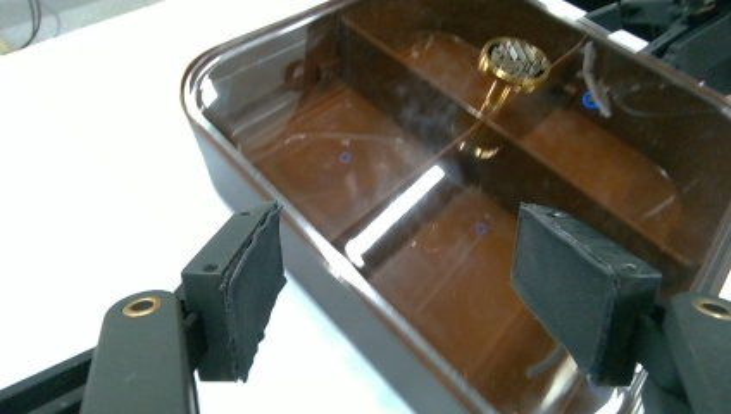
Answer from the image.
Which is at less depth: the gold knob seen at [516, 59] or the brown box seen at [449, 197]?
The gold knob.
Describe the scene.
A brown box with a shiny, clear-looking top and divided compartments sits on a white surface. A gold knob is on top of it, and two dark gripper fingers reach in from the bottom of the view. Some dark equipment is partly visible at the top right.
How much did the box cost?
The photo doesn't show its price, so I can't tell.
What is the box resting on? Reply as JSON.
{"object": "box", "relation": "on", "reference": "white surface"}
